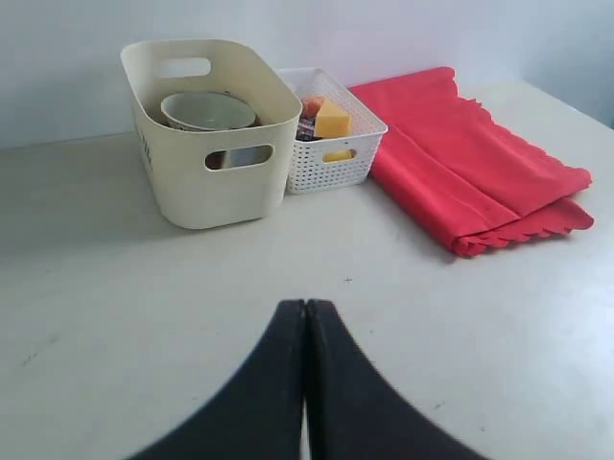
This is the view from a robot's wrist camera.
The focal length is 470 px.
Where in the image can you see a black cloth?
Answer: not found
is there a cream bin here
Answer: yes
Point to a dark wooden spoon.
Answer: no dark wooden spoon visible
